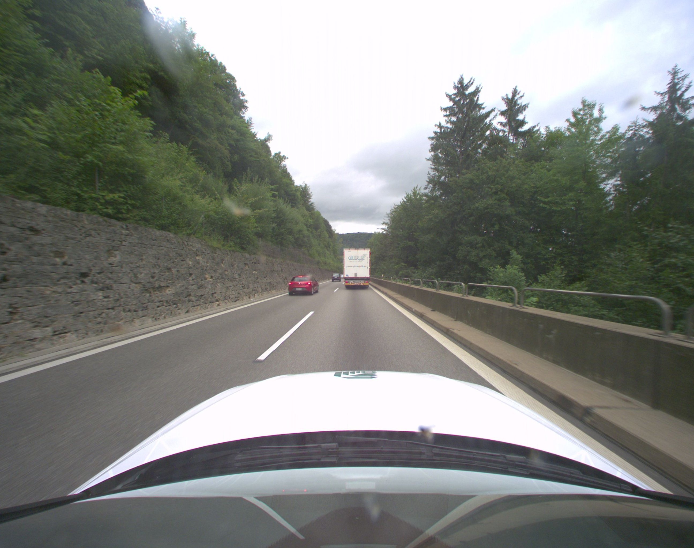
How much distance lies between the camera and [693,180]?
1072 cm

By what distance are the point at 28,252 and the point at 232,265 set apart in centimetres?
908

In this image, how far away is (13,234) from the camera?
5187mm

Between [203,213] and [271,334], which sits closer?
[271,334]

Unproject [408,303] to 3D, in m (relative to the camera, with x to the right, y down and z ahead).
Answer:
(2.59, 1.41, 11.90)

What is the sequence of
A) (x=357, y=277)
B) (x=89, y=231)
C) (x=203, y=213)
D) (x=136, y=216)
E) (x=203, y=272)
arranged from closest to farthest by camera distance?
(x=89, y=231) → (x=136, y=216) → (x=203, y=272) → (x=203, y=213) → (x=357, y=277)

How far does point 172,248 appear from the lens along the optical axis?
32.4 feet

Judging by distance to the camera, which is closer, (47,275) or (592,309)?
(47,275)

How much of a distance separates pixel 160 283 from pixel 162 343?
3983 mm

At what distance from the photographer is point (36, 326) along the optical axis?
516 centimetres

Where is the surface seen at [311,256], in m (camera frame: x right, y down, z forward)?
(-8.03, -3.16, 51.76)

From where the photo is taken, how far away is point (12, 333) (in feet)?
15.7

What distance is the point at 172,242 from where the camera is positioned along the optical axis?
32.9ft

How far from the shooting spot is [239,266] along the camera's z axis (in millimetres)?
15375

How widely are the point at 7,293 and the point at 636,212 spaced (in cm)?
2485

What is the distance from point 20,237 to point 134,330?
119 inches

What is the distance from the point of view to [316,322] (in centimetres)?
826

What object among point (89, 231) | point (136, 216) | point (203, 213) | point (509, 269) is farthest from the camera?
point (509, 269)

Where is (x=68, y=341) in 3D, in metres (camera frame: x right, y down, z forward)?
(-6.11, 1.48, 5.61)

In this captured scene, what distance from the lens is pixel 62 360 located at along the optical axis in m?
4.65

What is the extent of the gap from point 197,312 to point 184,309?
1.99ft

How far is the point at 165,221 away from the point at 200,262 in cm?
215

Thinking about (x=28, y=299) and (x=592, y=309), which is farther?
(x=592, y=309)
